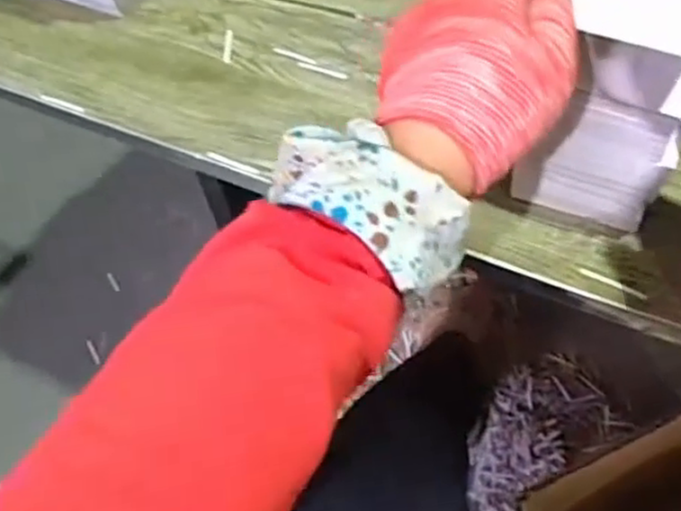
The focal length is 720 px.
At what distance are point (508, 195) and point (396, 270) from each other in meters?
0.205

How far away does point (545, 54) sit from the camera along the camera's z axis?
271 millimetres

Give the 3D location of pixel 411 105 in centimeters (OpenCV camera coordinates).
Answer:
(2.8, -5.8, 26.9)

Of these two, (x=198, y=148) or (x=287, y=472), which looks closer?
(x=287, y=472)

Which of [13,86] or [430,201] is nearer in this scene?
[430,201]

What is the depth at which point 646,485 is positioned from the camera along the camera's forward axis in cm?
82.4

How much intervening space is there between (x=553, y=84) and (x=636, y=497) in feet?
2.291

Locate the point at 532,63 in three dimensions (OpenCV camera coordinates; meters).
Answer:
(0.075, -0.076, 0.267)

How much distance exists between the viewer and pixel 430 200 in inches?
10.10

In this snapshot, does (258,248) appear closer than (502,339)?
Yes

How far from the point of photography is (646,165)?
0.369 m

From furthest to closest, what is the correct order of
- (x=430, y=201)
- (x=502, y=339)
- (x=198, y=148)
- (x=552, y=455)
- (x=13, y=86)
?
(x=502, y=339) → (x=552, y=455) → (x=13, y=86) → (x=198, y=148) → (x=430, y=201)

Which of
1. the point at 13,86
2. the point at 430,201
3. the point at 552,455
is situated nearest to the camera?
the point at 430,201

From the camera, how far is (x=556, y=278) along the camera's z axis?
1.326ft

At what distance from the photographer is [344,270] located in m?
0.255

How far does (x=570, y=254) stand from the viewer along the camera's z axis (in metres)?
0.411

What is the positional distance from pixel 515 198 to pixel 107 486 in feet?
0.931

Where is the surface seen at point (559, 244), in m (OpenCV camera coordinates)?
(0.132, -0.008, 0.417)

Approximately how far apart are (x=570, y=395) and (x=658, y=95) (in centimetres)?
59.1

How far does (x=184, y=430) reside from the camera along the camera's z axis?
0.259 m

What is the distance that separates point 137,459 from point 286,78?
0.354 meters

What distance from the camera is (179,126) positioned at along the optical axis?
0.527 m

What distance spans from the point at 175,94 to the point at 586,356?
0.599 meters
